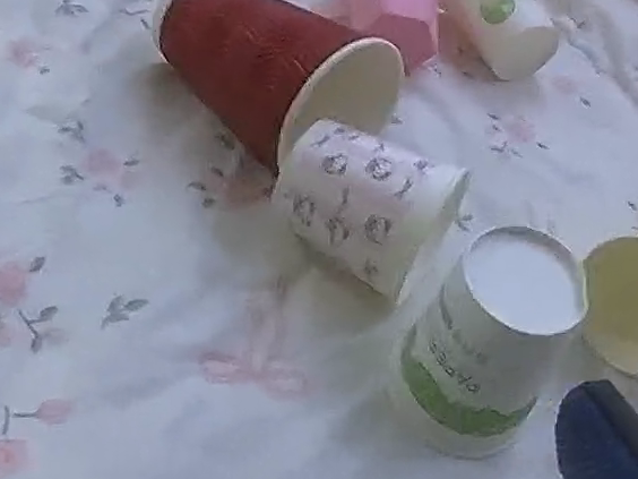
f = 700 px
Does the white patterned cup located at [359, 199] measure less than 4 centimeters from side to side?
No
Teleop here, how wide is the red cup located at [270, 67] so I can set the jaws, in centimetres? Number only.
7.5
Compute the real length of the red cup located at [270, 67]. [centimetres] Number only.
13.7
